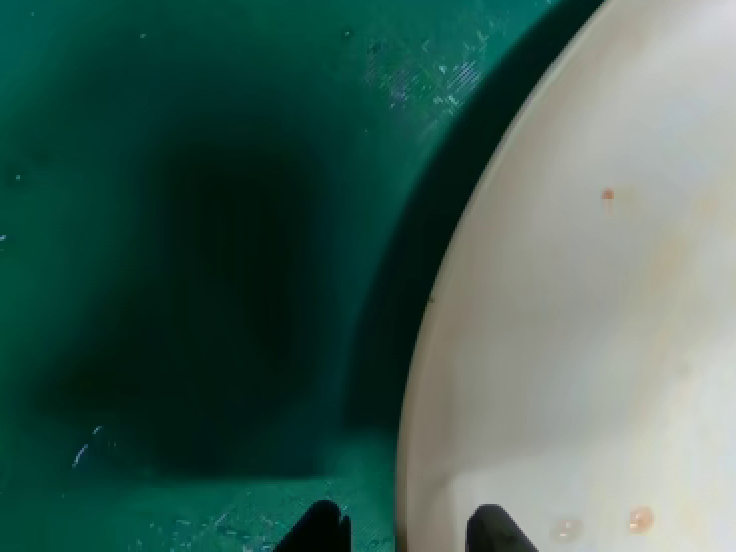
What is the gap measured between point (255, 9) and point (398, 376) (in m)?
0.059

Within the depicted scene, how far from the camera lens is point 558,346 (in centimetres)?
10.6

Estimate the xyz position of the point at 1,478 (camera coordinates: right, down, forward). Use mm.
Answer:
(-57, 32, 103)

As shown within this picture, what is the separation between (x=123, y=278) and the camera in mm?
99

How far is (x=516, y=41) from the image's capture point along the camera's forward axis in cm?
9.9

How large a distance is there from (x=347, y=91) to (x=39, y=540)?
8.6 centimetres

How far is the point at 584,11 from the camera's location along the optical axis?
0.327 ft

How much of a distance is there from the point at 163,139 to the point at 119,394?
3.9 cm

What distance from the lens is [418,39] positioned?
0.320ft

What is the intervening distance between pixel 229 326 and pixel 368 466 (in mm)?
33

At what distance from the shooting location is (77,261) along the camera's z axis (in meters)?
0.098

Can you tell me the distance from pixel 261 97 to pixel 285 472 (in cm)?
6.0

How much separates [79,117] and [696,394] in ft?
0.362

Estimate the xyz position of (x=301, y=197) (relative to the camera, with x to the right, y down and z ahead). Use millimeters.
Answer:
(-10, -12, 100)

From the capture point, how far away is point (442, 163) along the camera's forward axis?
0.332ft

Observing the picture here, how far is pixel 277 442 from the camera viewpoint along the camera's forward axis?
107mm

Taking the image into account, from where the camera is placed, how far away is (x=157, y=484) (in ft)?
0.347

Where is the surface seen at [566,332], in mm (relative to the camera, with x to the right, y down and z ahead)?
(33, 9, 106)
